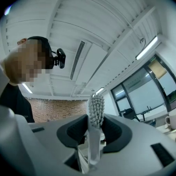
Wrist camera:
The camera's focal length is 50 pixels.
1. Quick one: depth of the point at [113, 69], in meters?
2.39 meters
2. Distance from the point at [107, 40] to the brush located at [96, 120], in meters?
2.02 meters
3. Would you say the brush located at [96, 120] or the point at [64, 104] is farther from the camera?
The point at [64, 104]
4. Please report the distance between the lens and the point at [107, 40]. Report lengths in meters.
1.23 meters
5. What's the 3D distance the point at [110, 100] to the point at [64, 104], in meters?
3.27 meters
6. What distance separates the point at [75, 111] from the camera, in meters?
3.41 meters
